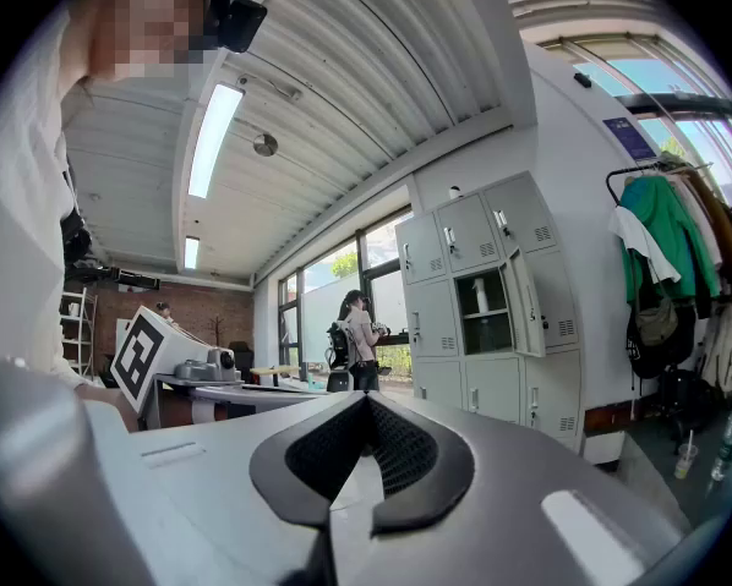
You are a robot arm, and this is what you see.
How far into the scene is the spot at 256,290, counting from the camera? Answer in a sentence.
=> Seen from the camera, the spot at 256,290 lies at a depth of 438.2 cm.
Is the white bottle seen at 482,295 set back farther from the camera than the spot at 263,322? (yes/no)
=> No.
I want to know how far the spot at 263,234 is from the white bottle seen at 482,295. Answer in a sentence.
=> A straight line from the spot at 263,234 to the white bottle seen at 482,295 would be 322.1 cm long.
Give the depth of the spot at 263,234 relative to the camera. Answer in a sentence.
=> Relative to the camera, the spot at 263,234 sits at a depth of 283.8 cm.
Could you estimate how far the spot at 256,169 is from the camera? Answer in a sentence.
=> Along the camera's viewing axis, the spot at 256,169 is 161.3 cm out.
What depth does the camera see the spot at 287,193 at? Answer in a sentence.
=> The camera sees the spot at 287,193 at a depth of 207.4 cm.
